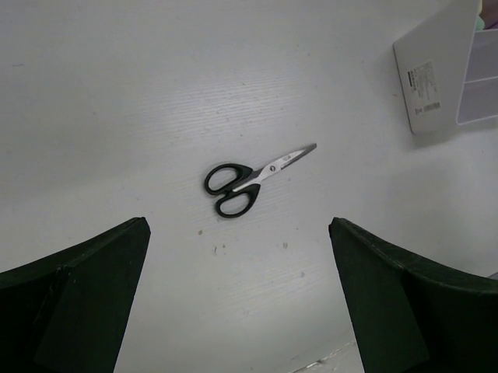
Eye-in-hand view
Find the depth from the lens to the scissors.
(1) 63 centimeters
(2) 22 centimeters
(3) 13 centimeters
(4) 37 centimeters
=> 4
